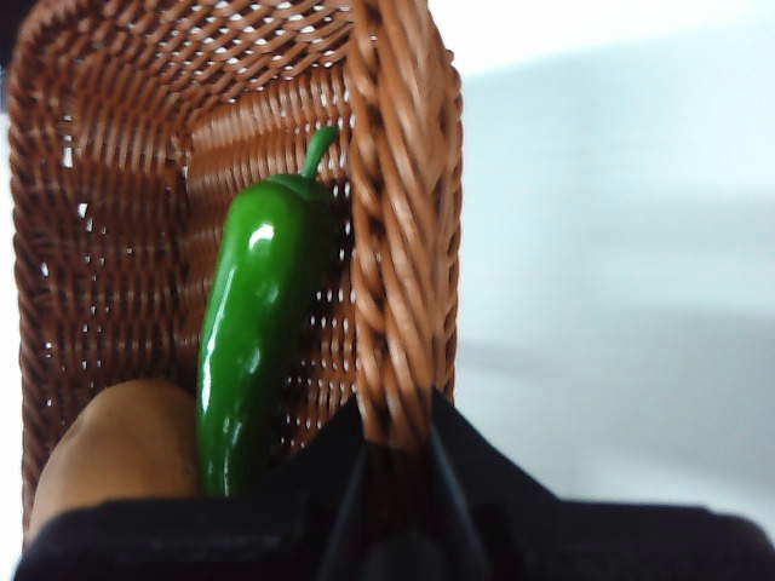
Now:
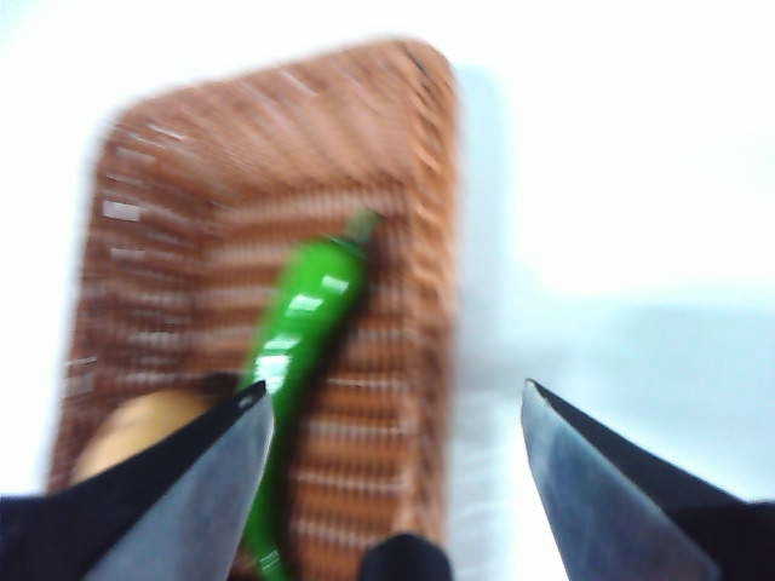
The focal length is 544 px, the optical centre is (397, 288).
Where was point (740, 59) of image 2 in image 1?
out of view
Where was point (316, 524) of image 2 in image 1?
on the gripper
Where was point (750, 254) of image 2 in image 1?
out of view
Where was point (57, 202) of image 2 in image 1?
hidden
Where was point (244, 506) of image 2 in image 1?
on the gripper
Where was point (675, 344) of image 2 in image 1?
out of view
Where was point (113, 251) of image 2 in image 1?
hidden
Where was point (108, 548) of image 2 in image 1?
on the gripper
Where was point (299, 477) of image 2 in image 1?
on the gripper
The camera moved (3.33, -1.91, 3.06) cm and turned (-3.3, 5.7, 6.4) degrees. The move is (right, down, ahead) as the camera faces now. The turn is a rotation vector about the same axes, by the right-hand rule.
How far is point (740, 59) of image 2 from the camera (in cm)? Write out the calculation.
In image 1: out of view, so can't triangulate
Estimated depth ≈ 20.4 cm
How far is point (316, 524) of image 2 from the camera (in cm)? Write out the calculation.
In image 1: it moves with the camera, so can't triangulate
Estimated depth ≈ 7.4 cm
